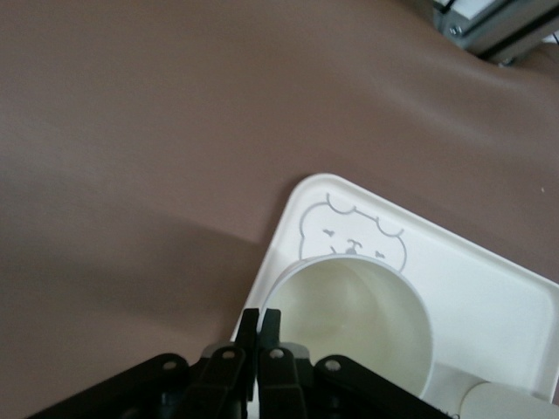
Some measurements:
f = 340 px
**Question:** Of the point at (483,30) and the point at (21,401), which has the smaller depth?
**Answer:** the point at (21,401)

**Question:** which one closer to camera, the point at (136,329) or the point at (488,386)?
**Answer:** the point at (136,329)

**Question:** How far away from the viewer does the point at (111,319) sit? No need to be exact.
**Answer:** 0.24 metres

